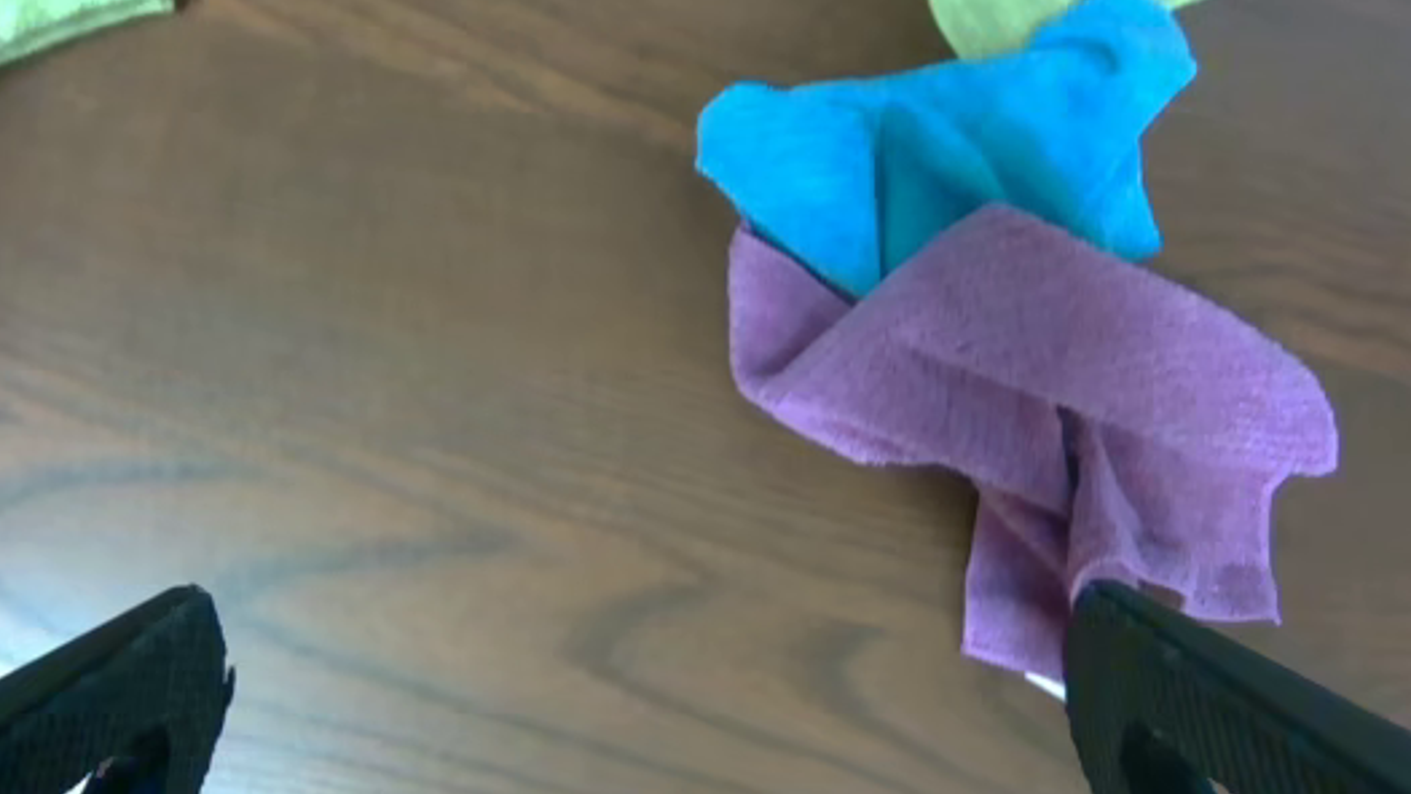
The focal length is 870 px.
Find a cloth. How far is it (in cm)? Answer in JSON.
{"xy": [1028, 366], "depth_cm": 33.8}
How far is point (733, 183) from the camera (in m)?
0.360
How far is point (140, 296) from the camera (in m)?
0.340
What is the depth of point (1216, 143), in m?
0.457
